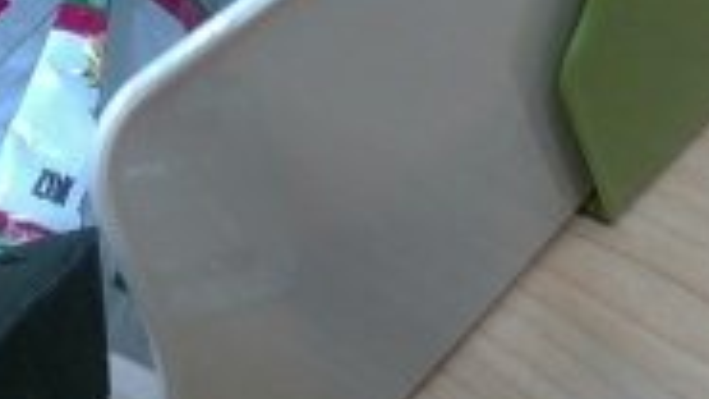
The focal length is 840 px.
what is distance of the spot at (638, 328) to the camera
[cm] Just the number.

18.8

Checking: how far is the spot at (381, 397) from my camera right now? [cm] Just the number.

16.7

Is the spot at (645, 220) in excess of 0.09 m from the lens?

yes

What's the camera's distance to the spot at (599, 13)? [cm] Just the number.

14.4

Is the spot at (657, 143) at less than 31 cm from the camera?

yes

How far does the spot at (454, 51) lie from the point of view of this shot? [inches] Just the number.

4.9

